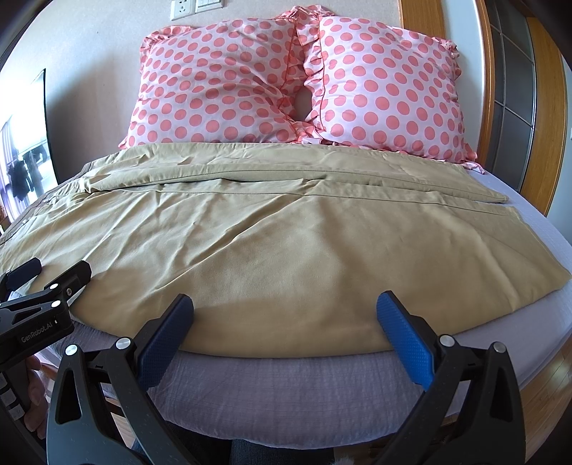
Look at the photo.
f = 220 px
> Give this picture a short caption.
Bed with tan cover and polka-dot pillows
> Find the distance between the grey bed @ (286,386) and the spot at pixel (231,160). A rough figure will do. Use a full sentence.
The actual distance between the grey bed @ (286,386) and the spot at pixel (231,160) is close to 29 centimetres.
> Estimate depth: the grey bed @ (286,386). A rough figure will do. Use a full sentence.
Measured from the camera, the grey bed @ (286,386) is 8 centimetres away.
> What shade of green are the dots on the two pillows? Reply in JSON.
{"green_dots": false, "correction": "The dots on the pillows are pinkish red, not green."}
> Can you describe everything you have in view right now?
I'm looking at a bed with a tan cover spread over a greyish-lavender sheet, and two ruffled, polka-dot pillows propped against the wall. Behind it are a pale wall with white fittings at the top and a wood-framed cabinet with dark panels on the right. Black gripper parts with dark and blue pads show along the bottom, and part of a person's hand is visible at the lower left.
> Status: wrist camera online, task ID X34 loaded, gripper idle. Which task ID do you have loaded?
Task ID X34
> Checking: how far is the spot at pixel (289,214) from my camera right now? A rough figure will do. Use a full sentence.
From the lens, the spot at pixel (289,214) is about 20 centimetres away.
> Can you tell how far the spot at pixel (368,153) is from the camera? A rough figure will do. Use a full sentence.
The camera depth at the spot at pixel (368,153) is 34 centimetres.
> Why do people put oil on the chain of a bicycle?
Oil reduces friction and wear and helps keep the chain from rusting.
